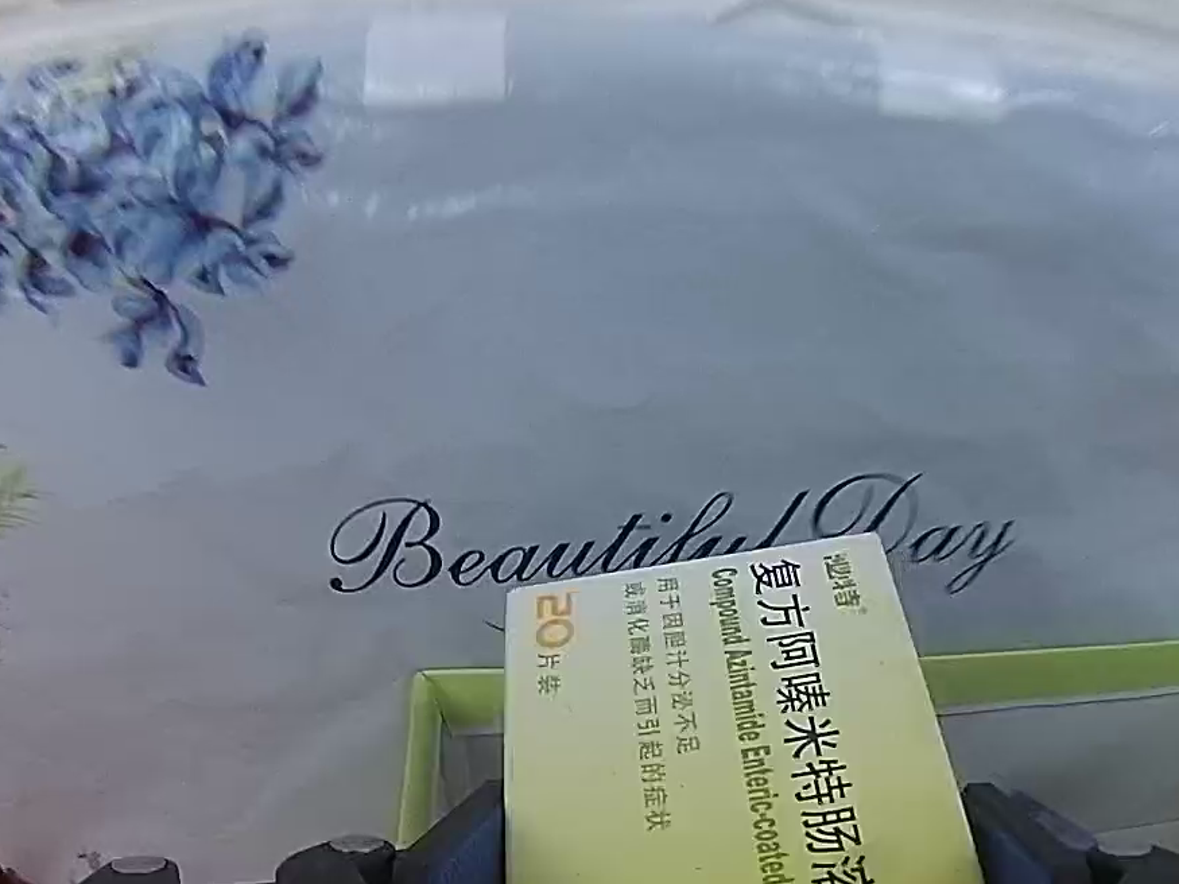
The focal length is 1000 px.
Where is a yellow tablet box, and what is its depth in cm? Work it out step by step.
Pixel: (740, 864)
Endpoints: (509, 847), (962, 817)
Size in the image = √((962 - 509)² + (847 - 817)²) = 454 px
Real size ≈ 5.9 cm
Distance from the camera = focal length × real size / size in the image = 1000 × 5.9 / 454 = 13.0 cm
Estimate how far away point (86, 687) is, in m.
0.23
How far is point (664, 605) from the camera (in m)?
0.15
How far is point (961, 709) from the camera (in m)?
0.28
